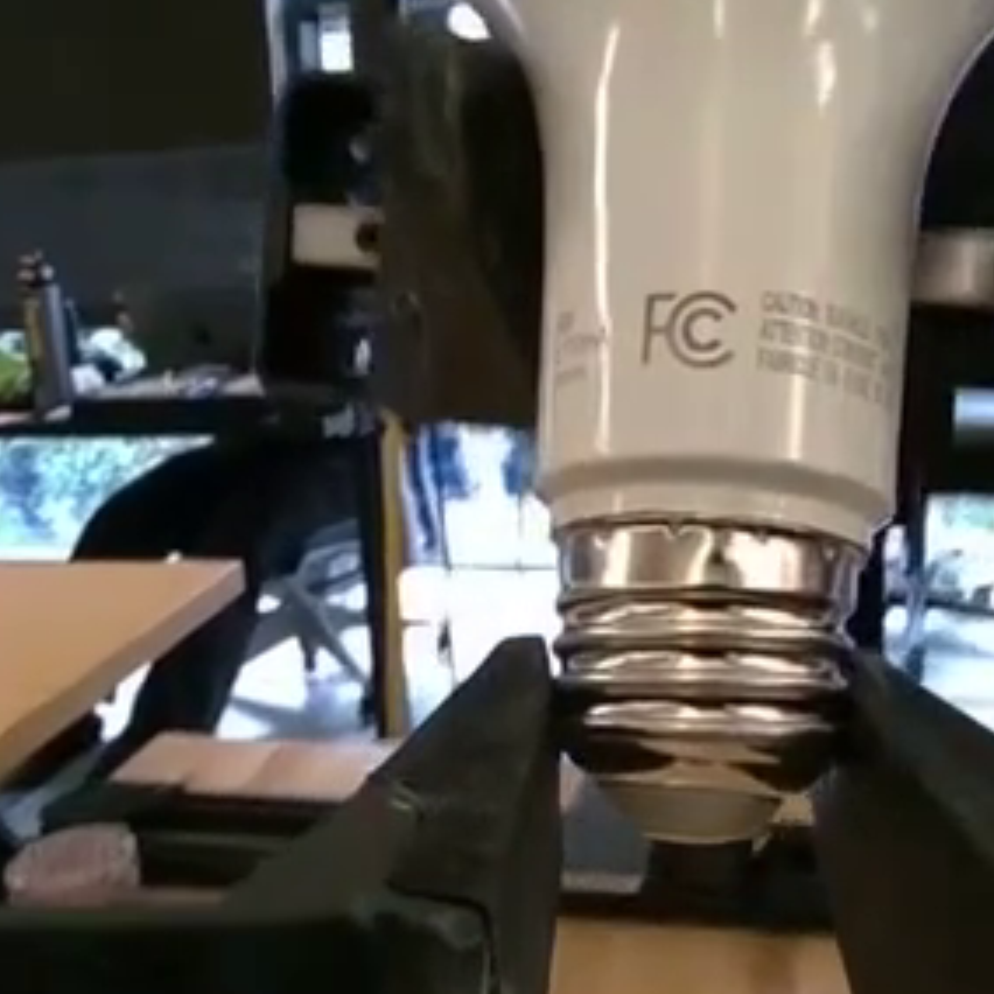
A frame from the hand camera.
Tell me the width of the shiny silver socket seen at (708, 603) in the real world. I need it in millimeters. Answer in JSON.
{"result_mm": 25}
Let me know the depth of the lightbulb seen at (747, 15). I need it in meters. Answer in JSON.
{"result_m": 0.096}
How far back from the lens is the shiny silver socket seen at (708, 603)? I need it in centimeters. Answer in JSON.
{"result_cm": 9.9}
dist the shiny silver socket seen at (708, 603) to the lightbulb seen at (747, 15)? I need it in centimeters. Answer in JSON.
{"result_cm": 5.0}
